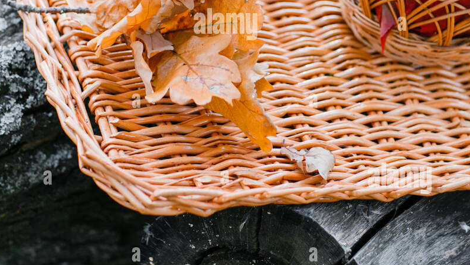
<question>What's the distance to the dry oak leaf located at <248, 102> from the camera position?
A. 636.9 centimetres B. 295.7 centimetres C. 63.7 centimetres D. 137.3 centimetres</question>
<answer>C.</answer>
